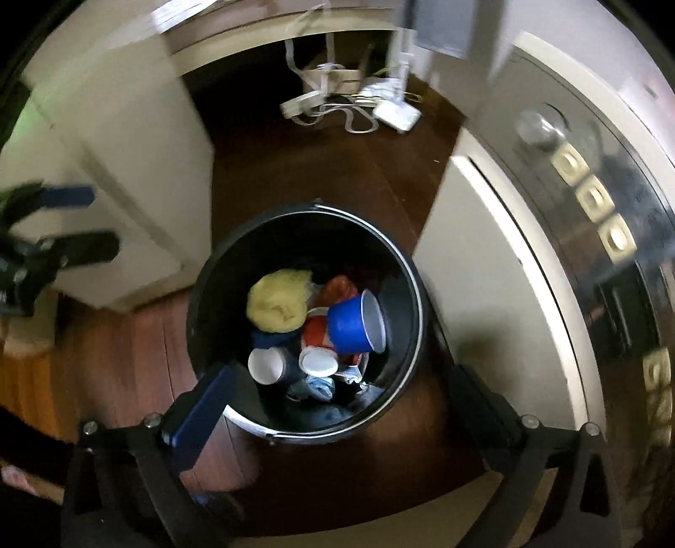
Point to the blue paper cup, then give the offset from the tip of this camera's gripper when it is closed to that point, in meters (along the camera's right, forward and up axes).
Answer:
(352, 325), offset (0.013, 0.162, -0.004)

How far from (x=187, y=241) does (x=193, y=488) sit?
525mm

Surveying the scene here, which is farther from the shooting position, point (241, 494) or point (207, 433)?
point (241, 494)

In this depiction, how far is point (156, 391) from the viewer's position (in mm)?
437

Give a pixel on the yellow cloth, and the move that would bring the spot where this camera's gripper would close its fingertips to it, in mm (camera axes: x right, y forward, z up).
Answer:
(279, 304), offset (-80, 200, 16)

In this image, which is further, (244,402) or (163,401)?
(163,401)

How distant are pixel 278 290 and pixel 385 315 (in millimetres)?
146

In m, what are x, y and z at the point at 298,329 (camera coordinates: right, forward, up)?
(-0.057, 0.351, -0.056)

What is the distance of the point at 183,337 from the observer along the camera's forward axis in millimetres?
479

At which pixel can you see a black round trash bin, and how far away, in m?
(405, 270), 0.241 m

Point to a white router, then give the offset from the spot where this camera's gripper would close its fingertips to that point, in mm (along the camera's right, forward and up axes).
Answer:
(398, 115), offset (175, 509, 560)

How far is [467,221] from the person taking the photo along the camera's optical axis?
251mm

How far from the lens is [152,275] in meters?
0.401

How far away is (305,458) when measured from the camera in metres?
0.395

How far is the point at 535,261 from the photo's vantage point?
18.2cm

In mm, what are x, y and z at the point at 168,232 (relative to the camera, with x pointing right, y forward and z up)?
(-289, 361, 96)

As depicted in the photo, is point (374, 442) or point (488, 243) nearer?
point (488, 243)

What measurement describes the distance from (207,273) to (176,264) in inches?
8.59

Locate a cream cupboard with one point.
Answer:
(114,169)

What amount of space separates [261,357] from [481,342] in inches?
11.22

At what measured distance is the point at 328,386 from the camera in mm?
360

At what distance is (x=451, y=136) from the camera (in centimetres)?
65.6
